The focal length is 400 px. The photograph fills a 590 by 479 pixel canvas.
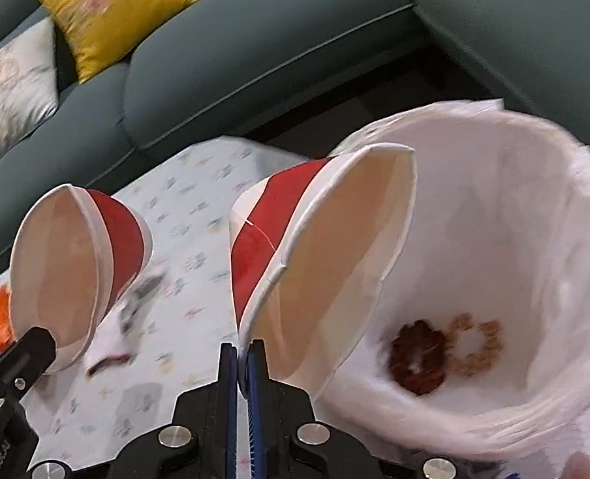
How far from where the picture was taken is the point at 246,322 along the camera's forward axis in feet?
0.39

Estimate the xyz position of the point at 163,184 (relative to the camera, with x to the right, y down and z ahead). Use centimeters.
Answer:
(-15.3, -6.6, 45.4)

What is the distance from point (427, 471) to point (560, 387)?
15.9 centimetres

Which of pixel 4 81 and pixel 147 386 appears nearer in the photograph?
pixel 147 386

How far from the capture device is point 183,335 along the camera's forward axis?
1.041 feet

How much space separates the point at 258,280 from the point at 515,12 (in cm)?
59.6

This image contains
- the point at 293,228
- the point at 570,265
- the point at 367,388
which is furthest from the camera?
the point at 570,265

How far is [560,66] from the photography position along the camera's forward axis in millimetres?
400

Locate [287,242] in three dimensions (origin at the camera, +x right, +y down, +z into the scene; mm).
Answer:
(-2, 1, 120)

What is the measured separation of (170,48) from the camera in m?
0.83

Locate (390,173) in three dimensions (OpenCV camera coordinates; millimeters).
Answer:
(34, -23, 138)

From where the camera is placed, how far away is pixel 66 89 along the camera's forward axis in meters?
1.08

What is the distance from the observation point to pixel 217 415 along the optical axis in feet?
0.28

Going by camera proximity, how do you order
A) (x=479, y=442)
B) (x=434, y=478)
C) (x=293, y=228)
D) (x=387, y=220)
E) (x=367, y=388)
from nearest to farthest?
(x=434, y=478) < (x=293, y=228) < (x=387, y=220) < (x=479, y=442) < (x=367, y=388)

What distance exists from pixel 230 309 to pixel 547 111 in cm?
47.4

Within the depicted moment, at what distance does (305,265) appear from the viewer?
14.3 cm

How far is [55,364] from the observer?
15.6 centimetres

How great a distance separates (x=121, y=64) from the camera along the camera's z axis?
3.281ft

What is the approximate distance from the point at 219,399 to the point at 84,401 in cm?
30.7

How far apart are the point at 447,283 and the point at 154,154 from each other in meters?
0.68

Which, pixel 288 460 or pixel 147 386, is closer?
pixel 288 460

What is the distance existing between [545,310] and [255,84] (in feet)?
2.18
